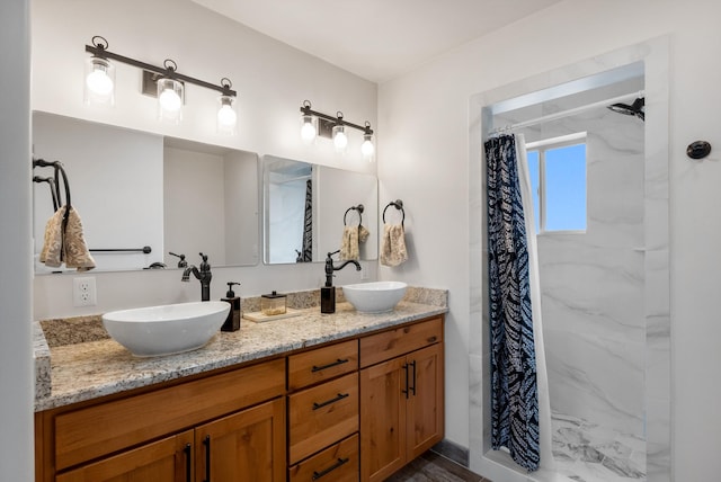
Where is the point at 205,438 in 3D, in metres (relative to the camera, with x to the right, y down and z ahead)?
(-0.54, 0.68, 1.24)

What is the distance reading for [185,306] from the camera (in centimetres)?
160

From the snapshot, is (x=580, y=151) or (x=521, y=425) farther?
(x=580, y=151)

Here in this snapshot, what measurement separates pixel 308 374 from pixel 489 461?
4.21 feet

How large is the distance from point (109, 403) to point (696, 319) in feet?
7.01

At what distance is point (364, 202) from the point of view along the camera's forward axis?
2643 millimetres

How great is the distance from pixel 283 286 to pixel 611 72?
2.02 metres

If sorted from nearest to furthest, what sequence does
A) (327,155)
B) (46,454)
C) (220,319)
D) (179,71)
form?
(46,454), (220,319), (179,71), (327,155)

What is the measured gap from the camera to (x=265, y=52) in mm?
2104

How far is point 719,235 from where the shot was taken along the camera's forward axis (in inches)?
55.2

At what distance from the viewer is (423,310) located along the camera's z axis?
2193 mm

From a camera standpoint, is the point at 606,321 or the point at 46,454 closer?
the point at 46,454

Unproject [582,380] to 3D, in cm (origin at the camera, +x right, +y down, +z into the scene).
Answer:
(163, 102, 263)

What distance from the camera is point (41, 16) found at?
1.42 meters

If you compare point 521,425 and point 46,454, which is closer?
point 46,454

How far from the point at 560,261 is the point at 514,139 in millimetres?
1228

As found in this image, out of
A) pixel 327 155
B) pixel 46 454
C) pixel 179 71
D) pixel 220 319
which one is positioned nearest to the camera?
pixel 46 454

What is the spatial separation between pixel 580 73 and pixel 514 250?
3.05 feet

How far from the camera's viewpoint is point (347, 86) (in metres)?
2.55

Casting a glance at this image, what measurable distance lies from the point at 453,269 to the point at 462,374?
25.4 inches

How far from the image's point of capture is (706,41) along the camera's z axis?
4.70 feet

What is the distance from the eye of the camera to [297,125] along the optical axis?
2.27m

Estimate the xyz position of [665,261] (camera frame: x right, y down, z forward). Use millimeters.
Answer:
(1277, 87, 1508)
